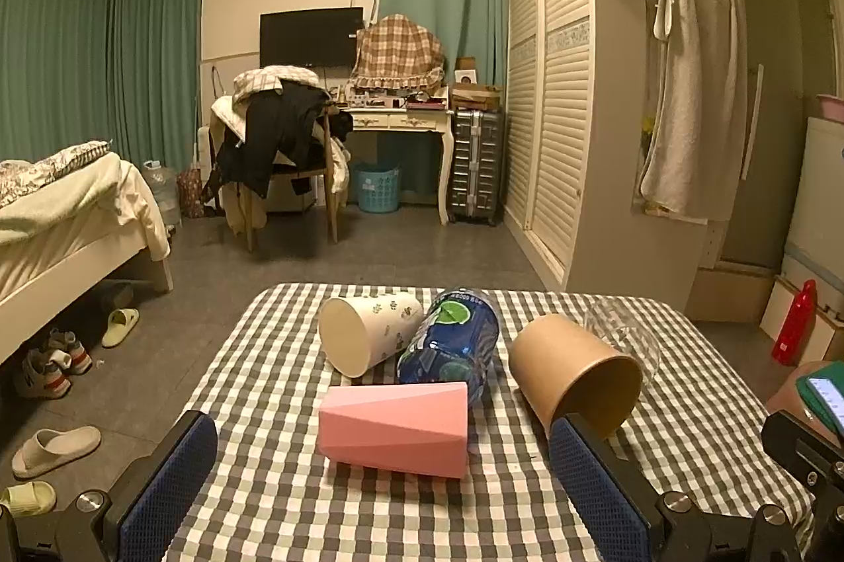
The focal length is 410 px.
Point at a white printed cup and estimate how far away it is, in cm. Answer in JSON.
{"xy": [364, 334], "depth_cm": 33.3}
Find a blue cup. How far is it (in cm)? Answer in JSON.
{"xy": [454, 344], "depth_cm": 30.3}
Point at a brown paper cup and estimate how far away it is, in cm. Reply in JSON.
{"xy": [576, 370], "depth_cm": 25.1}
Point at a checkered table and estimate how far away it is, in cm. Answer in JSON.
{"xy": [371, 549], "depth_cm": 20.9}
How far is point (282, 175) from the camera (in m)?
1.98
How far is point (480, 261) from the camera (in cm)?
198.7
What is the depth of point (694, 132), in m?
1.01
